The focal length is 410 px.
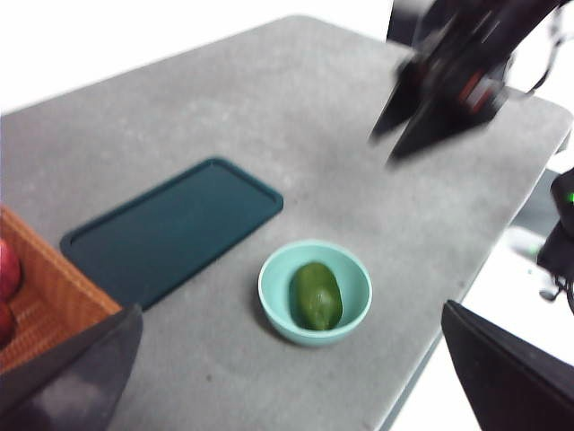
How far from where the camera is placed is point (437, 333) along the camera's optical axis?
462mm

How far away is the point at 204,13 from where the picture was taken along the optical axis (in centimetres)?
97.6

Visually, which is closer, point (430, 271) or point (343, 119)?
point (430, 271)

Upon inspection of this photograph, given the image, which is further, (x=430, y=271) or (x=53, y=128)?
(x=53, y=128)

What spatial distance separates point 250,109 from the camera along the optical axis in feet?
2.618

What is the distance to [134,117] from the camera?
75.6 cm

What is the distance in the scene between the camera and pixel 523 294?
1.656 feet

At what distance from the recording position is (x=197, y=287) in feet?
1.606

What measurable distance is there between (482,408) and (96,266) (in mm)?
493

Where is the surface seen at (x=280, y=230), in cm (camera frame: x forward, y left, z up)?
(56.8, 1.9, -2.0)

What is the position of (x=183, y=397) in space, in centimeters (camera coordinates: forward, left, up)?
(39.6, 10.7, -17.6)

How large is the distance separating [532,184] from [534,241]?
14.0cm

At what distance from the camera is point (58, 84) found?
2.607ft

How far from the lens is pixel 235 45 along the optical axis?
3.317ft

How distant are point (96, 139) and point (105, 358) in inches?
26.88

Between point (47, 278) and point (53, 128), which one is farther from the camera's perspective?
point (53, 128)

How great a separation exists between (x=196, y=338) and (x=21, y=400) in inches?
15.10
